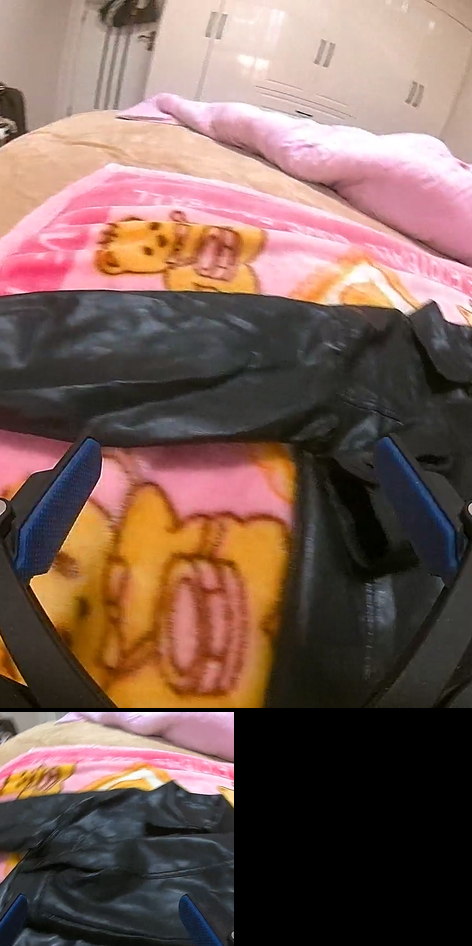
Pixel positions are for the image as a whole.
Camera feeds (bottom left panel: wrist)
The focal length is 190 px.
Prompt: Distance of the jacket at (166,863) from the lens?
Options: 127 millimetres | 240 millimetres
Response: 240 millimetres

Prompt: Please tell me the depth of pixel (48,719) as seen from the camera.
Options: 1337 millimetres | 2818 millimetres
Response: 2818 millimetres

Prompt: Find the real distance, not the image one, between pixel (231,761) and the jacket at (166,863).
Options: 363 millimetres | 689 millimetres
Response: 689 millimetres

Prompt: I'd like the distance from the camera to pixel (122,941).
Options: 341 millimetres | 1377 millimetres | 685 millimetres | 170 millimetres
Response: 170 millimetres

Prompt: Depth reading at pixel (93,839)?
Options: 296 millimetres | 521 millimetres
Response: 296 millimetres

